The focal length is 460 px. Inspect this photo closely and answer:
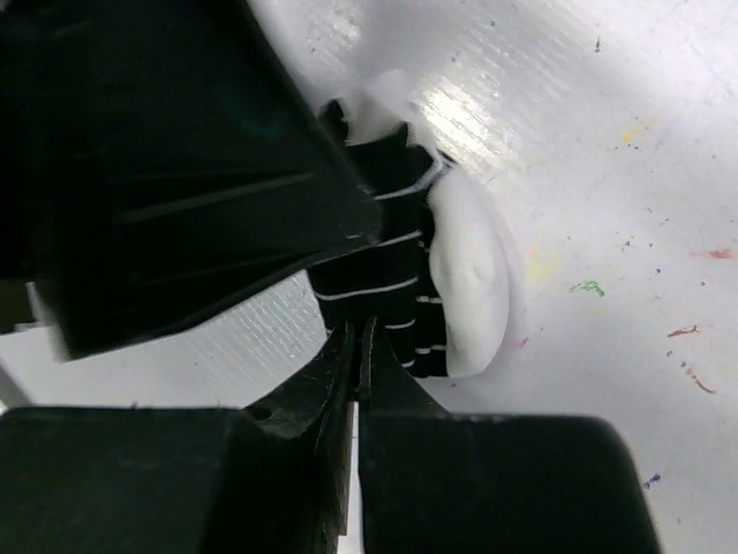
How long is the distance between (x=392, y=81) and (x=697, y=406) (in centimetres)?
15.1

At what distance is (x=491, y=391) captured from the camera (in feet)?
0.538

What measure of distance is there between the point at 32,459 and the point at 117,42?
0.057m

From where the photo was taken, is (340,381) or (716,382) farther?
(716,382)

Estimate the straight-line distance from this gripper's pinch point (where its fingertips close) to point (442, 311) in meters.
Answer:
0.027

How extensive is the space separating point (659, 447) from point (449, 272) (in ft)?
0.304

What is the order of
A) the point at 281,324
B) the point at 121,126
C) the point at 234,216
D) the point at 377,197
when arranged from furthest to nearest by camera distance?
the point at 281,324
the point at 377,197
the point at 234,216
the point at 121,126

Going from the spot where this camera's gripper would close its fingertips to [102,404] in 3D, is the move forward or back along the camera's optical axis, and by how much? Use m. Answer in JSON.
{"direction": "forward", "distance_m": 0.061}

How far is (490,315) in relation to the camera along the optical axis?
147 millimetres

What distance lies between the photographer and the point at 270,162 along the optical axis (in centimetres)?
9.1

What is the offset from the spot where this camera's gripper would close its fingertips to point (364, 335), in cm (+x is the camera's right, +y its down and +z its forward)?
(0.2, -0.2, -2.2)

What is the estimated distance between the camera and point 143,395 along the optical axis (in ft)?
0.669

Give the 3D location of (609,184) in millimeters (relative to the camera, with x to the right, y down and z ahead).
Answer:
(77, -30, 150)

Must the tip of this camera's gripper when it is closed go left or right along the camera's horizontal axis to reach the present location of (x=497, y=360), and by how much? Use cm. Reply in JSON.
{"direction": "right", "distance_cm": 4.8}

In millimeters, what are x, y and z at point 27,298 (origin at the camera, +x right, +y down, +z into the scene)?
(-54, 4, 69)

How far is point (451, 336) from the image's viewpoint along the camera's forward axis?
0.152 metres

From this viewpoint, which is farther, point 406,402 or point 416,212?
point 416,212

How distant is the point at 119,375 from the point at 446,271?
16.1 centimetres

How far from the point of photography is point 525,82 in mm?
154

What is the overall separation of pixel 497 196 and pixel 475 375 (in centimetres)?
6.5

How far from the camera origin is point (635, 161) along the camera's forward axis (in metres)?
0.147

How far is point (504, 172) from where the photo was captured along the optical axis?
158 millimetres

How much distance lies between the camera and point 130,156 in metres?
0.069

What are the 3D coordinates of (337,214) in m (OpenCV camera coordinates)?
(-0.010, -0.015, 0.109)

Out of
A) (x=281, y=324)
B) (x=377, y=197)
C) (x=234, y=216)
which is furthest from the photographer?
(x=281, y=324)

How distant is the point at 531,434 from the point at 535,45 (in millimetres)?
156
